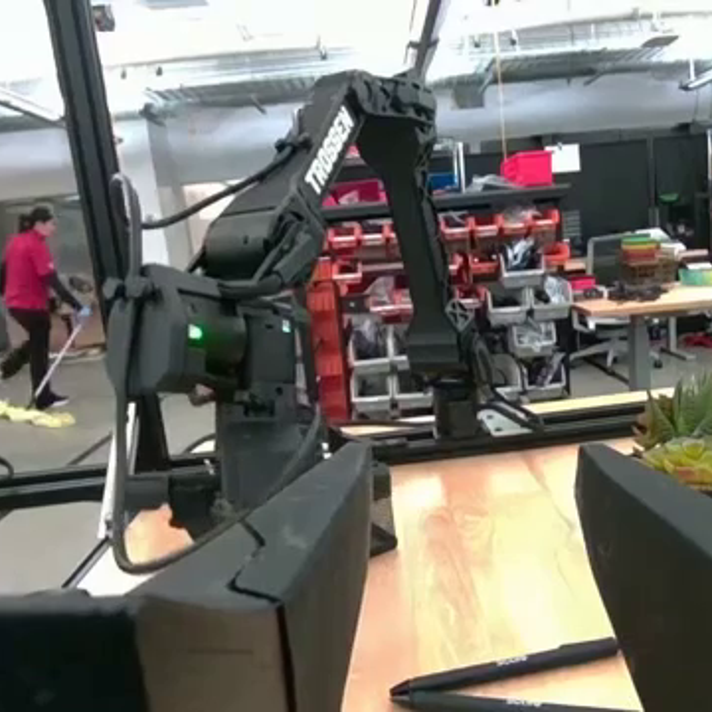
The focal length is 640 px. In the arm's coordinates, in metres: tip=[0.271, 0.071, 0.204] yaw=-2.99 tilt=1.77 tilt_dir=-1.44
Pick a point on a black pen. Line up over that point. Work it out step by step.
Black pen: pixel (574, 653)
Going straight down, the gripper lands: below the picture
Error right in the picture ≈ 0.058 m
Error up in the picture ≈ 0.241 m
Picture right, in the arm's axes = (cos(yaw), sin(yaw)) = (cos(-2.99), sin(-2.99)) = (-0.989, -0.151)
Picture up, in the arm's axes = (-sin(yaw), cos(yaw)) = (0.151, -0.989)
Move = error right × picture right + error up × picture up = 0.058 × (-0.989, -0.151) + 0.241 × (0.151, -0.989) = (-0.021, -0.247) m
Target = tip + move = (0.271, 0.071) + (-0.021, -0.247) = (0.250, -0.176) m
Distance to move = √((-0.021)² + (-0.247)²) = 0.248 m
Already lined up (within 0.02 m)? 0.248 ≥ 0.02, so no
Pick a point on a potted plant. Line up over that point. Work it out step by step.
Potted plant: pixel (693, 422)
Going straight down, the gripper lands: below the picture
Error right in the picture ≈ 0.195 m
Error up in the picture ≈ 0.387 m
Picture right, in the arm's axes = (cos(yaw), sin(yaw)) = (cos(-2.99), sin(-2.99)) = (-0.989, -0.151)
Picture up, in the arm's axes = (-sin(yaw), cos(yaw)) = (0.151, -0.989)
Move = error right × picture right + error up × picture up = 0.195 × (-0.989, -0.151) + 0.387 × (0.151, -0.989) = (-0.134, -0.412) m
Target = tip + move = (0.271, 0.071) + (-0.134, -0.412) = (0.137, -0.341) m
Distance to move = √((-0.134)² + (-0.412)²) = 0.433 m
Already lined up (within 0.02 m)? 0.433 ≥ 0.02, so no
